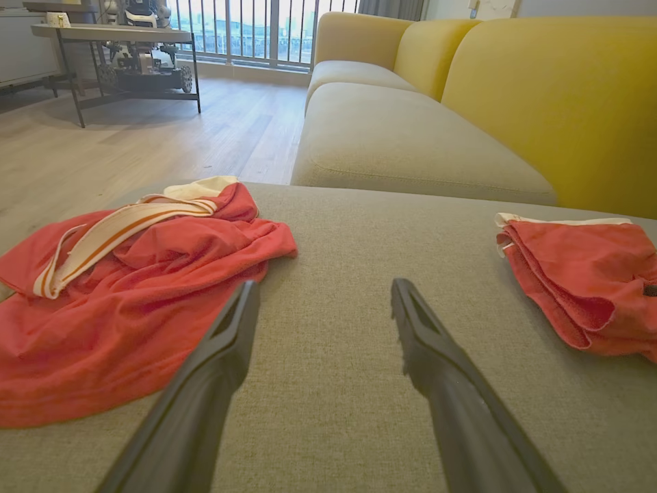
Please tell me the depth of the yellow sofa at (604, 103) as seen from the camera. [inches] Answer in a sentence.
Answer:
Along the camera's viewing axis, the yellow sofa at (604, 103) is 26.4 inches out.
Please tell me the depth of pixel (105, 339) as seen from the camera. [inches] Tell me briefly.
Answer:
Along the camera's viewing axis, pixel (105, 339) is 7.3 inches out.
Please tell me the depth of pixel (121, 233) as seen from the camera. [inches] Tell me briefly.
Answer:
Along the camera's viewing axis, pixel (121, 233) is 10.5 inches out.
Please tell me the depth of pixel (33, 31) as seen from the camera. [inches] Tell me briefly.
Answer:
Along the camera's viewing axis, pixel (33, 31) is 63.3 inches out.
Please tell me the depth of pixel (24, 24) as seen from the camera. [inches] Tell me briefly.
Answer:
Along the camera's viewing axis, pixel (24, 24) is 74.9 inches out.
Please tell me the depth of pixel (170, 403) as seen from the camera. [inches] Tell me briefly.
Answer:
Along the camera's viewing axis, pixel (170, 403) is 2.5 inches out.
Depth reading at pixel (343, 73) (inches)? Tell me briefly.
Answer:
The picture puts pixel (343, 73) at a depth of 73.1 inches.
